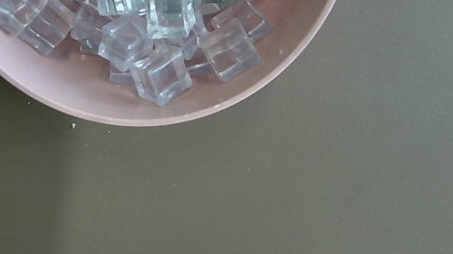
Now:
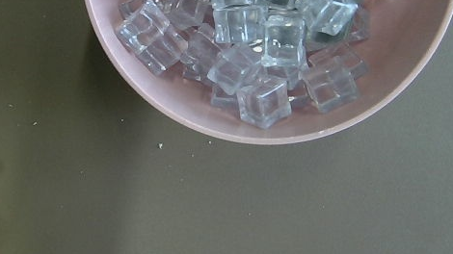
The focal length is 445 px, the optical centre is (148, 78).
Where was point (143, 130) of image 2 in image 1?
[52, 111]
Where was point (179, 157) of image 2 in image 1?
[95, 135]
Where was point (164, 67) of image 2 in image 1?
[53, 46]
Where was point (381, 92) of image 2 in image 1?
[280, 55]
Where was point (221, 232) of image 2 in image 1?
[147, 206]
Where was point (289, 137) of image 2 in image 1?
[185, 114]
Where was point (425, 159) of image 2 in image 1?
[348, 110]
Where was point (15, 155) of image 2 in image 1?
out of view
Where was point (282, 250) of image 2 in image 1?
[211, 217]
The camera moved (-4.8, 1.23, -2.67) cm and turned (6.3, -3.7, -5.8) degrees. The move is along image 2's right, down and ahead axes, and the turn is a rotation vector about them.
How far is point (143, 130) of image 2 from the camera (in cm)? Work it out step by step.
In image 1: (52, 111)
Lens distortion: small
Corrected for the turn = (52, 111) rotated by (-6.3, 3.7, 5.8) degrees = (75, 152)
Disparity in x = 75 - 143 = -68 px
Pixels from centre = 75 - 148 = -73 px
Depth = (focal length × move right - pixels from centre × move ahead) / disparity = (445 × (-4.8) - (-73) × (-2.67)) / (-68) = (-2136 - 194.91) / (-68) = -2330.91 / (-68) = 34.3 cm
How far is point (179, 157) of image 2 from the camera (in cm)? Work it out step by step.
In image 1: (95, 135)
Lens distortion: small
Corrected for the turn = (95, 135) rotated by (-6.3, 3.7, 5.8) degrees = (115, 181)
Disparity in x = 115 - 179 = -64 px
Pixels from centre = 115 - 148 = -33 px
Depth = (focal length × move right - pixels from centre × move ahead) / disparity = (445 × (-4.8) - (-33) × (-2.67)) / (-64) = (-2136 - 88.11) / (-64) = -2224.11 / (-64) = 34.8 cm
